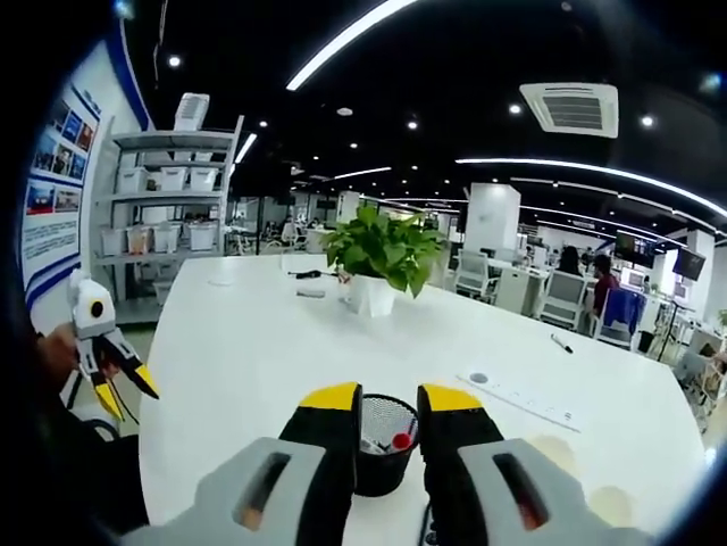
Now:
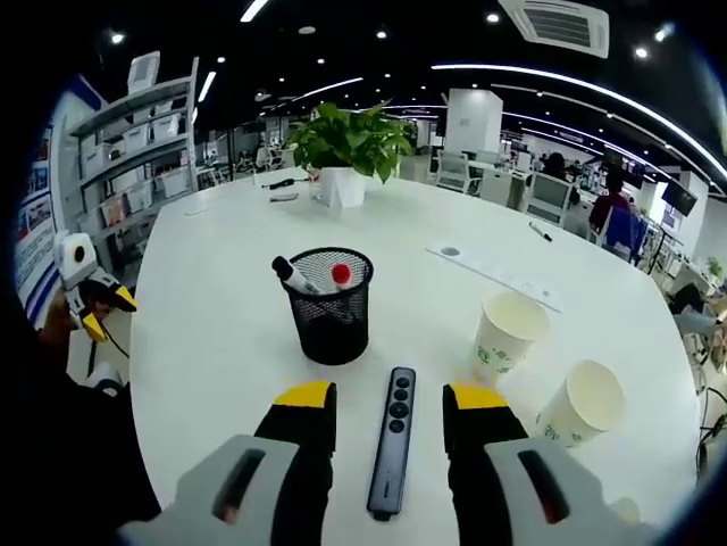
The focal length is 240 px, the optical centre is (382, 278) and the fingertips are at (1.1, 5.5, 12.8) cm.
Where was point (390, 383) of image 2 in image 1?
[424, 519]
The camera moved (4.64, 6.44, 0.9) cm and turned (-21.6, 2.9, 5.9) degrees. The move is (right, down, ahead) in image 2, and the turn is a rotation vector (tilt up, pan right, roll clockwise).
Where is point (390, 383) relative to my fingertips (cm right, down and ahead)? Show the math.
Match in image 1: (424, 519)
Lens distortion: too large to triangulate
Depth: about 21.4 cm
Right of the camera: about 0.8 cm
Down from the camera: about 10.1 cm
From the fingertips = (right, down, depth) - fingertips = (0.8, 10.1, 21.4) - (1.1, 5.5, 12.8) = (-0.3, 4.6, 8.6) cm
If I closed now, would that point be between the fingertips? no
